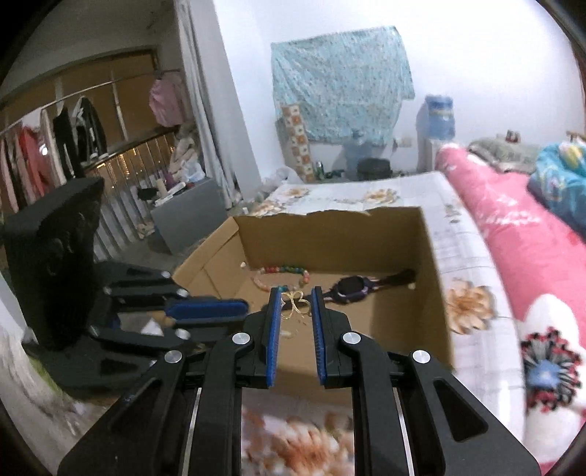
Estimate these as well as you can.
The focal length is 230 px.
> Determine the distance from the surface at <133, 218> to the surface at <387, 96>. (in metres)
approx. 2.98 m
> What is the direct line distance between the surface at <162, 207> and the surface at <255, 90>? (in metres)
approx. 1.30 m
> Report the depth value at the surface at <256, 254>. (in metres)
approx. 0.40 m
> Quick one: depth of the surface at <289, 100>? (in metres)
approx. 1.91 m
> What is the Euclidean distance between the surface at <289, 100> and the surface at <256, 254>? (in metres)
approx. 2.07 m
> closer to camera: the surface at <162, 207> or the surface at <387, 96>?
the surface at <162, 207>
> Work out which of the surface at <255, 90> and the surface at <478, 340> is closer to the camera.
the surface at <478, 340>
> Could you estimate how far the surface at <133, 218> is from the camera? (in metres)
approx. 2.14 m
